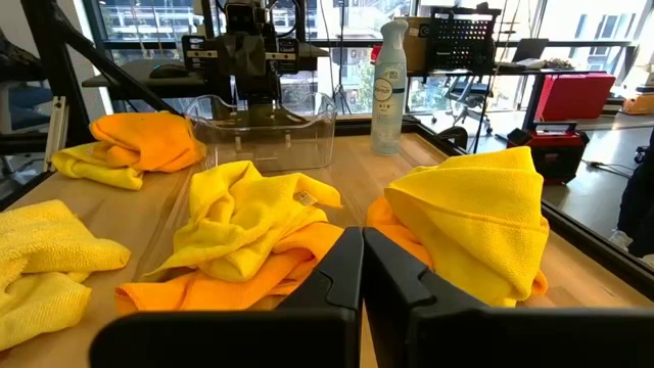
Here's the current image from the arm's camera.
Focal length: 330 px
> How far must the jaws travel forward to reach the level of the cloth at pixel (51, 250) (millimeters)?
172 millimeters
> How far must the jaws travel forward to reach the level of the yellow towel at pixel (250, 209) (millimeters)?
230 millimeters
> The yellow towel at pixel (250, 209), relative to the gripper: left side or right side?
Left
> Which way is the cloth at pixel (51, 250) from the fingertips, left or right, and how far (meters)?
0.277 meters left
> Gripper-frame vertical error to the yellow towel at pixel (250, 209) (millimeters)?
95 millimeters down
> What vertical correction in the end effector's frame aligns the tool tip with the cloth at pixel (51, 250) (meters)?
0.112 meters down
